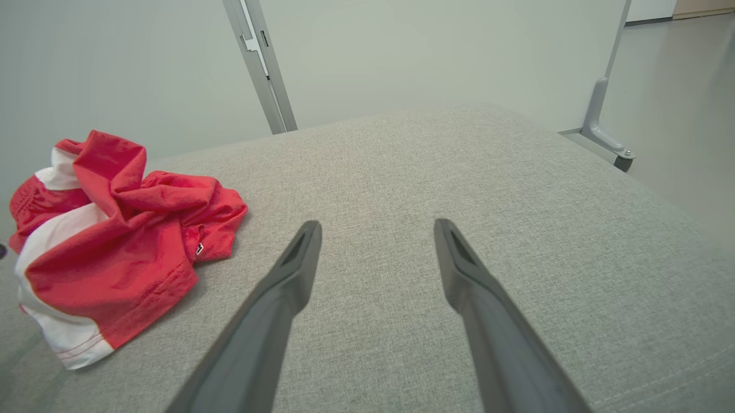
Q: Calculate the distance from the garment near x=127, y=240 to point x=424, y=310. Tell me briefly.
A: Around 22.3 cm, point to point.
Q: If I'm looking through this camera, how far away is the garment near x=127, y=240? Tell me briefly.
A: About 20.5 cm from the camera.
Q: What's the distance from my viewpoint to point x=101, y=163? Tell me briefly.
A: Point x=101, y=163 sits about 22.3 cm away.
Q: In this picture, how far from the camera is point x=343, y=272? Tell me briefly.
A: Around 22.4 cm.
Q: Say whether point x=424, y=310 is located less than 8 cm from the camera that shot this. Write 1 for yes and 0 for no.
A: 0
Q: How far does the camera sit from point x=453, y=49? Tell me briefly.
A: It's about 75.6 cm away.
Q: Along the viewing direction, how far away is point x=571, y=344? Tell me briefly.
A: Approximately 17.1 cm.
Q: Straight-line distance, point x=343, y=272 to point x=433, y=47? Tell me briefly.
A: Estimated: 73.2 cm.
